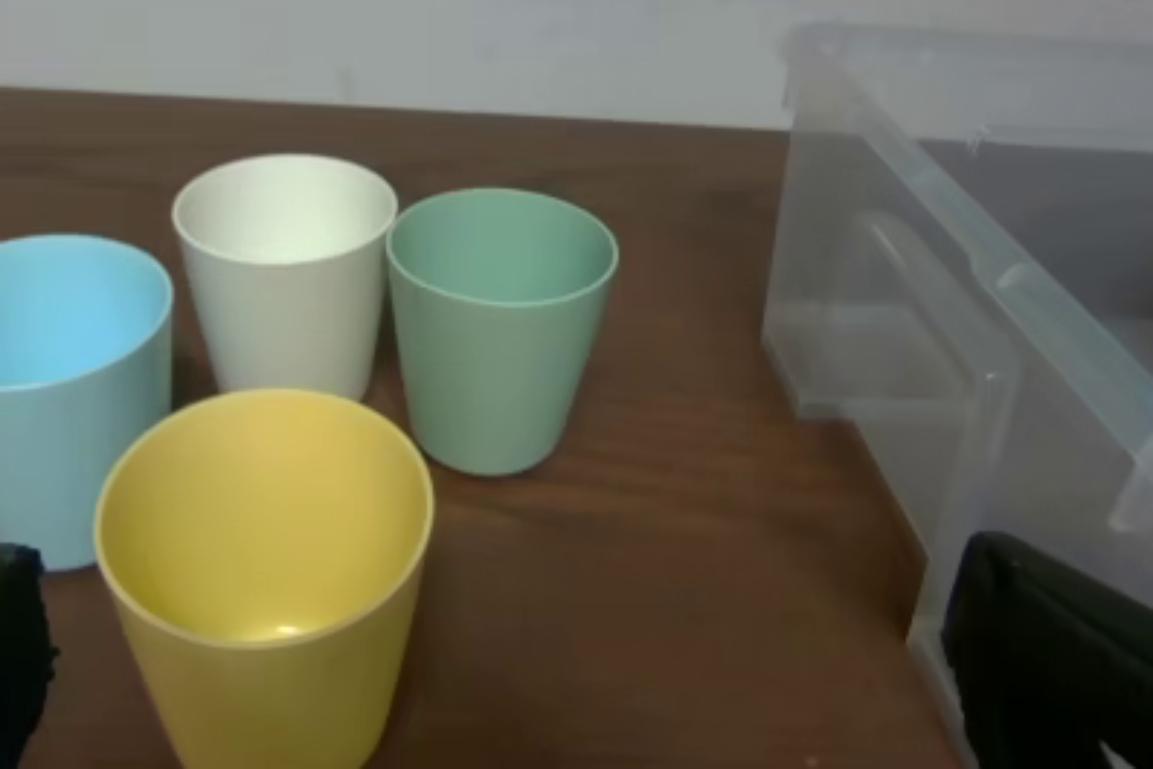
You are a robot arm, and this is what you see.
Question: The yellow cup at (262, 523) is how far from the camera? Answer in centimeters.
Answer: approx. 25.8 centimeters

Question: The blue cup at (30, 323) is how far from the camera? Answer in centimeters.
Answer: approx. 30.1 centimeters

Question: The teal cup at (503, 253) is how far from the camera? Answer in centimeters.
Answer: approx. 35.3 centimeters

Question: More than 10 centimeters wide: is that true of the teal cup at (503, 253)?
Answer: no

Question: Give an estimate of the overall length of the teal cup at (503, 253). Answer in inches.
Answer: approx. 4.0 inches

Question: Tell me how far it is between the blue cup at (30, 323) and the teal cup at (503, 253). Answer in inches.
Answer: approx. 6.4 inches

